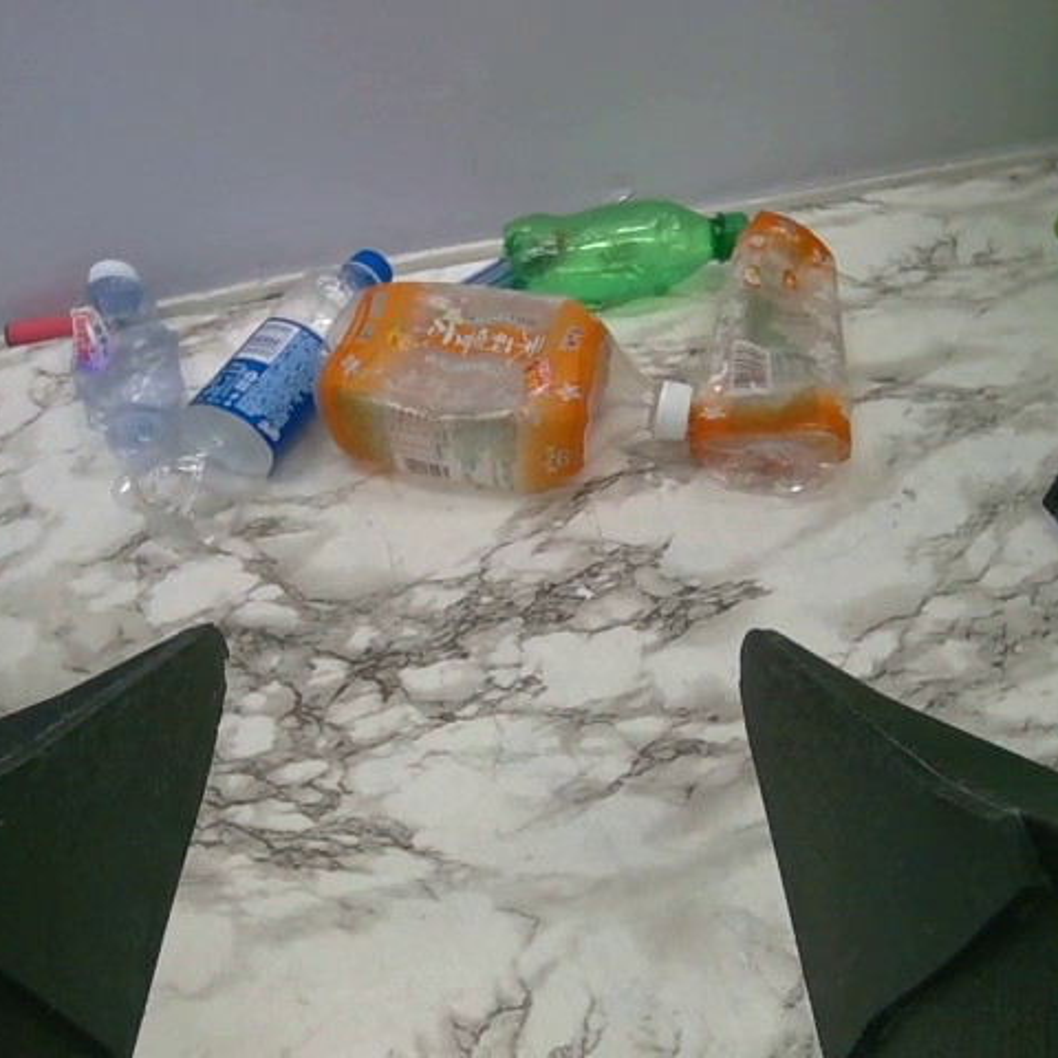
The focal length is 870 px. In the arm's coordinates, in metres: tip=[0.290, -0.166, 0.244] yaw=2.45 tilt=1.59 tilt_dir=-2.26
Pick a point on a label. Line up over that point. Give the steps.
Label: pixel (265, 384)
Spot straight below the gripper: (535, 994)
Offset right in the image: about -0.143 m
Offset up in the image: about 0.293 m
Image right, in the arm's axes = (cos(yaw), sin(yaw)) = (cos(2.45), sin(2.45)) = (-0.770, 0.638)
Image up, in the arm's axes = (-sin(yaw), cos(yaw)) = (-0.638, -0.770)
Move = offset right * image right + offset up * image up = -0.143 * (-0.770, 0.638) + 0.293 * (-0.638, -0.770) = (-0.077, -0.317) m
Target = tip + move = (0.290, -0.166) + (-0.077, -0.317) = (0.213, -0.483) m
Length of the move = sqrt((-0.077)^2 + (-0.317)^2) = 0.326 m
Already lined up (within 0.02 m)? 0.326 >= 0.02, so no
